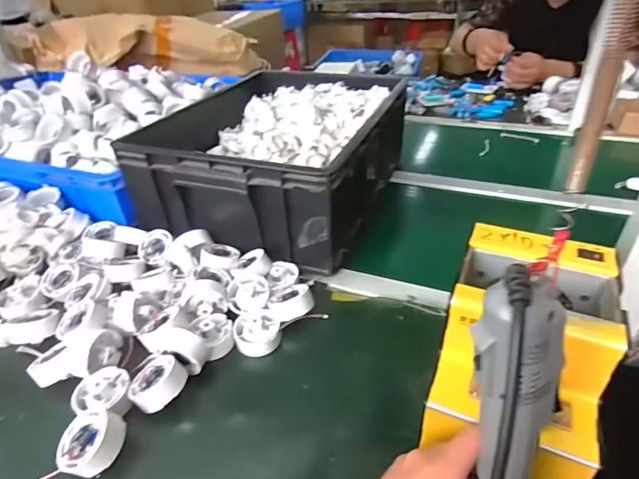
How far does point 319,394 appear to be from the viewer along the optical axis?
435 millimetres

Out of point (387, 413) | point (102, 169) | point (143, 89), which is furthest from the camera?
point (143, 89)

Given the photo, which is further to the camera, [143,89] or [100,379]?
[143,89]

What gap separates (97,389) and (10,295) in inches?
9.90

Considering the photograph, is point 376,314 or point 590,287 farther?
point 376,314

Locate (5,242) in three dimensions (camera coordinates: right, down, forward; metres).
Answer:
(-0.467, 0.004, 0.615)

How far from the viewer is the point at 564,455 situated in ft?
0.982

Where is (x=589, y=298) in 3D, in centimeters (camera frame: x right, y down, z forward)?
(24.2, 5.3, 37.2)

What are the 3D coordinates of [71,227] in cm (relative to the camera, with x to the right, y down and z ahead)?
(-39.4, -1.8, 65.8)

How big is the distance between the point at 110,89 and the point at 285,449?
705mm

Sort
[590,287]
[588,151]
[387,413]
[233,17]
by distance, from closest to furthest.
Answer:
[588,151] < [590,287] < [387,413] < [233,17]

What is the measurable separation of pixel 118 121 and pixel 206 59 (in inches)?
23.98

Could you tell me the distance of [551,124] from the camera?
3.318ft

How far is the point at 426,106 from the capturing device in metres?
1.160

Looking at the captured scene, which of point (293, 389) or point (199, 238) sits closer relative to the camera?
point (293, 389)

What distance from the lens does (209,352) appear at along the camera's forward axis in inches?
18.42

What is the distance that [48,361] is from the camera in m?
0.462

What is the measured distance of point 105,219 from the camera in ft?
2.303

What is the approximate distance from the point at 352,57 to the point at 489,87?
1.120m

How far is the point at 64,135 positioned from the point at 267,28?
165.9 centimetres

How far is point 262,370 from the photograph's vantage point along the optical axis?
1.546 feet

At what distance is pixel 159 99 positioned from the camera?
31.29 inches

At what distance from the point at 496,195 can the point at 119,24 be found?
1186 mm
